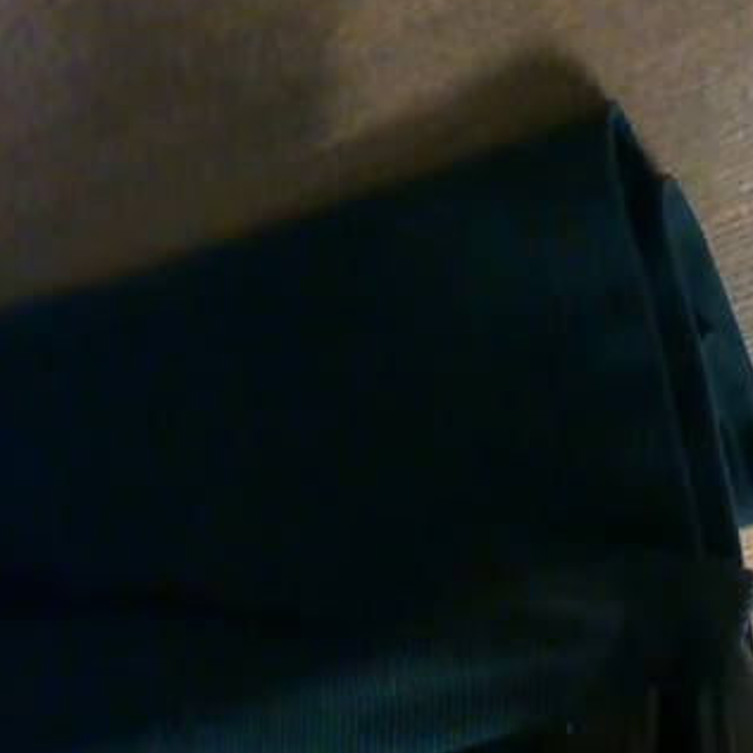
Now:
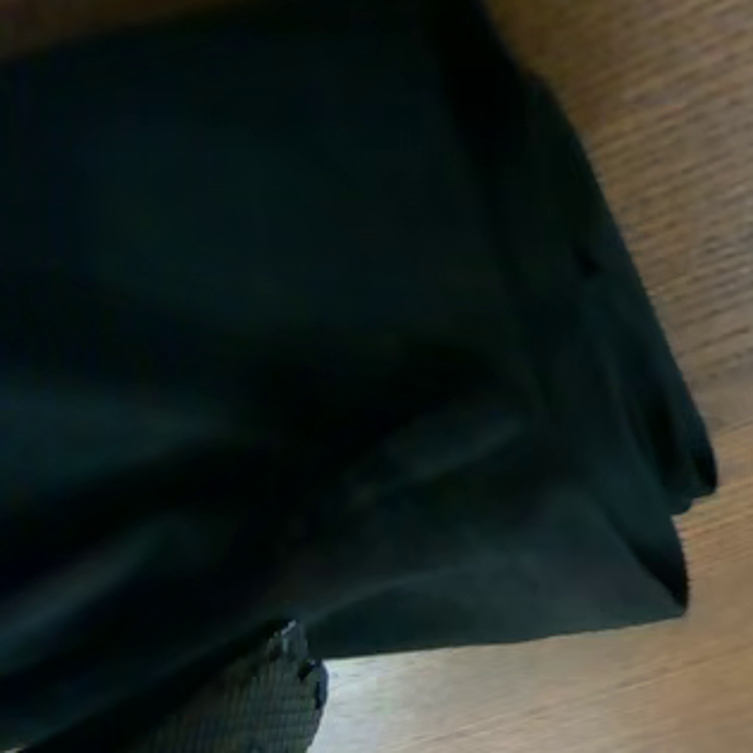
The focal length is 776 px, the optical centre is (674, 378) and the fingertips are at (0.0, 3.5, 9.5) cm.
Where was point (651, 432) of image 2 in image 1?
[744, 451]
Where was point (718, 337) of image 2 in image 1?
out of view
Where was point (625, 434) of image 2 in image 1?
[727, 454]
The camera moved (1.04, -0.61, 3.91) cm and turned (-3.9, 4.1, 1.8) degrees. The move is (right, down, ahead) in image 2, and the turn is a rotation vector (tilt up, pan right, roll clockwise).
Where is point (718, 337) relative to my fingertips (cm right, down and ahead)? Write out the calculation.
In image 1: out of view, so can't triangulate
Estimated depth ≈ 16.4 cm
Right of the camera = (x − centre x) × depth ÷ focal length = (718 − 674) × 16.4 ÷ 776 = 0.9 cm
Down from the camera = (y − centre y) × depth ÷ focal length = (337 − 378) × 16.4 ÷ 776 = -0.9 cm
Offset = (right, down, depth) − fingertips = (0.9, -0.9, 16.4) − (0.0, 3.5, 9.5) = (0.9, -4.4, 6.9) cm
Between the fingers? no
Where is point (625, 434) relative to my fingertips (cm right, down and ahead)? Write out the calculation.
In image 1: (727, 454)
Lens distortion: small
Without the rotation = (727, 454) rotated by (3.9, -4.1, -1.8) degrees = (673, 400)
Parallax in x = 673 − 625 = 48 px
Pixels from centre = 673 − 674 = -1 px
Depth = (focal length × move right − pixels from centre × move ahead) ÷ parallax = (776 × 1.04 − (-1) × 3.91) ÷ 48 = (807.04 − (-3.91)) ÷ 48 = 810.95 ÷ 48 = 16.9 cm
Right of the camera = (x − centre x) × depth ÷ focal length = (625 − 674) × 16.9 ÷ 776 = -1.1 cm
Down from the camera = (y − centre y) × depth ÷ focal length = (434 − 378) × 16.9 ÷ 776 = 1.2 cm
Offset = (right, down, depth) − fingertips = (-1.1, 1.2, 16.9) − (0.0, 3.5, 9.5) = (-1.1, -2.3, 7.4) cm
Between the fingers? no
